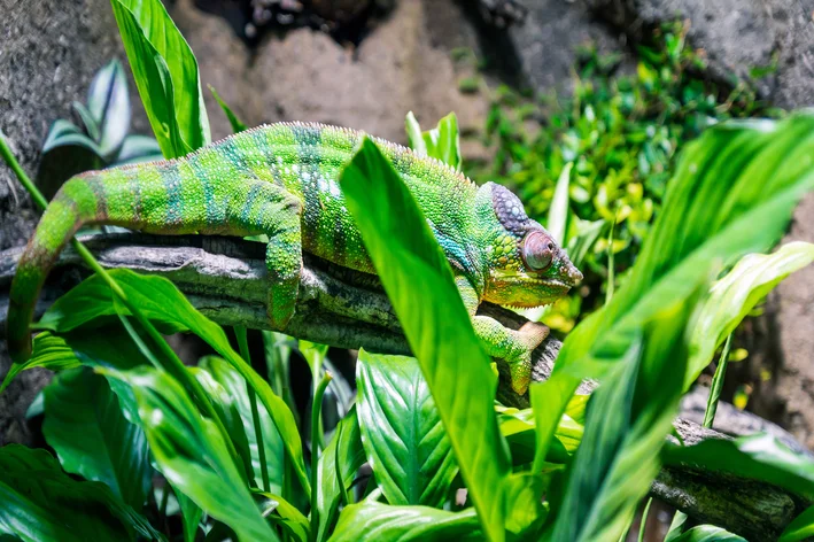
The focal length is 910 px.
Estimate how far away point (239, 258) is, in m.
0.311
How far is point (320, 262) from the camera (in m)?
0.330
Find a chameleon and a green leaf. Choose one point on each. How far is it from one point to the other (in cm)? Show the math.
Chameleon: at (310, 224), depth ~ 32.3 cm
Green leaf: at (173, 319), depth ~ 27.3 cm
Offset in the image plane ~ 4.8 cm
Depth offset = 32.3 - 27.3 = 5.0 cm
Straight-line distance = sqrt(offset in the image plane**2 + depth offset**2) = sqrt(4.8**2 + 5.0**2) = 6.9 cm
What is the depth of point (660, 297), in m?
0.193
